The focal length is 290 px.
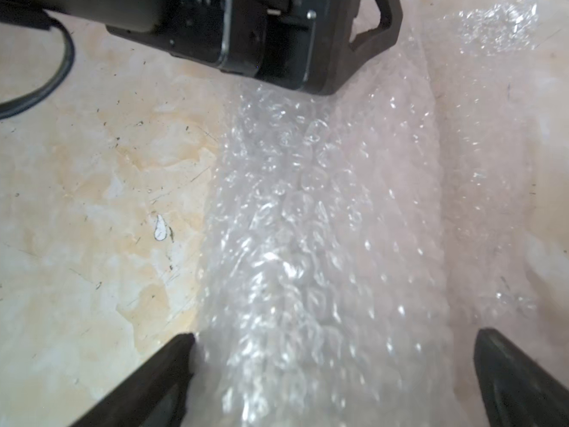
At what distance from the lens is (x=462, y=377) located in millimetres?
135

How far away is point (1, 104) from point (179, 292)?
23.6cm

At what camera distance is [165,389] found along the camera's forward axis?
3.56 inches

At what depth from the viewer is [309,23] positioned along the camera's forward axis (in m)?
0.090

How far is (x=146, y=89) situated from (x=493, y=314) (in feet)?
0.925

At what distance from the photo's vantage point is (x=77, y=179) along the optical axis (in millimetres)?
235

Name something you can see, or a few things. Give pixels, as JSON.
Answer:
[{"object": "roll", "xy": [319, 252]}]

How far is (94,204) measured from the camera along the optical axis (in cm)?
22.5

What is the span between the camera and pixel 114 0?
0.307 ft

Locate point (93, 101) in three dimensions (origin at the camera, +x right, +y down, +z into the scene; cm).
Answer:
(-15.0, -8.5, 25.6)

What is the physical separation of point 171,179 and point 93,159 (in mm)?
68

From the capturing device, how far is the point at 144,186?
218 millimetres

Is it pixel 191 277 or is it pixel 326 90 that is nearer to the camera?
pixel 326 90

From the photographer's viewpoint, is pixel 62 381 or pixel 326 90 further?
pixel 62 381

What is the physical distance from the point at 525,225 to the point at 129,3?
201 millimetres

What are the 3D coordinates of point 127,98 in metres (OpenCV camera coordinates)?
(-0.122, -0.087, 0.248)

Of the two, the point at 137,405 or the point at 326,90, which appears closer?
the point at 137,405

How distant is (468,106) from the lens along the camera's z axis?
0.553 ft
